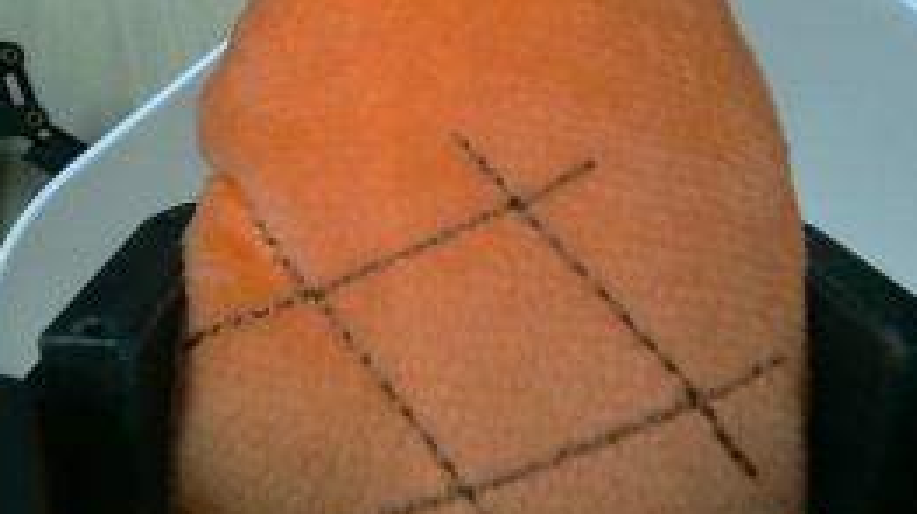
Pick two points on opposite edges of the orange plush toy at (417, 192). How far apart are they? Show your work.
Real span ≈ 5.9 cm
Endpoints: (204, 192), (792, 192)
Span in the image = 792 - 204 = 588 px
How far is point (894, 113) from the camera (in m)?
0.192
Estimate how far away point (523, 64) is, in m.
0.070
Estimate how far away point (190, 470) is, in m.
0.073
